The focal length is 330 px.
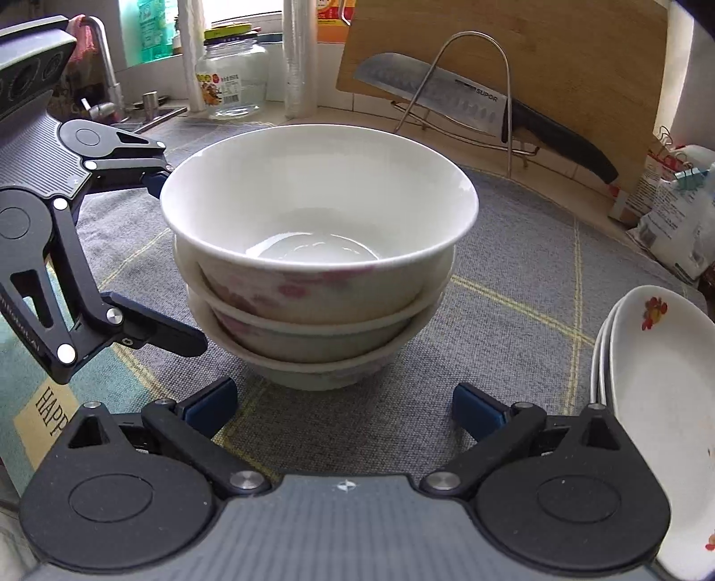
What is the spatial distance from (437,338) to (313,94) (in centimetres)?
39.0

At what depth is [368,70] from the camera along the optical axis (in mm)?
299

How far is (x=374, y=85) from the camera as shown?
309 mm

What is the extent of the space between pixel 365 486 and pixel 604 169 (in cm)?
33.2

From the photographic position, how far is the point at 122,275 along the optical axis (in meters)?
0.198

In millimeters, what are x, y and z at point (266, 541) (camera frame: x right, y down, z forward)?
(-11, 33, 37)

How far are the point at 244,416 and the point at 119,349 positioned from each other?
0.091 m

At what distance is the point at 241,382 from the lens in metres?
0.152

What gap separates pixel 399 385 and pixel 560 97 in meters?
0.312

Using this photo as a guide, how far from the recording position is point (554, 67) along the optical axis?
0.696ft

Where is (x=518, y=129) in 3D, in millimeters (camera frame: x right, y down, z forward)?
(166, -170, 255)

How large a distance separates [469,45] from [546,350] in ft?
0.977

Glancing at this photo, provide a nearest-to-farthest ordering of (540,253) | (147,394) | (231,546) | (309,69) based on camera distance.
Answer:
1. (231,546)
2. (147,394)
3. (540,253)
4. (309,69)

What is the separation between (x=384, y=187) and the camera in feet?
0.494

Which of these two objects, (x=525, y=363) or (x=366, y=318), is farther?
(x=525, y=363)

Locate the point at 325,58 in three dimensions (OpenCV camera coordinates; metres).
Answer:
(-0.029, -0.359, 0.383)

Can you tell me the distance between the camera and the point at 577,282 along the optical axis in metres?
0.206

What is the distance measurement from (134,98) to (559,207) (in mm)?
948

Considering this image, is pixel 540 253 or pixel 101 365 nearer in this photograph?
pixel 101 365

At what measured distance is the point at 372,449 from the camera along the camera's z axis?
0.438ft

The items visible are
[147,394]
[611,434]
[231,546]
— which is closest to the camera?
[231,546]

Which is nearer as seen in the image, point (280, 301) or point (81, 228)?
point (280, 301)

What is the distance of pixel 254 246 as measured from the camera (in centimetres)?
13.9
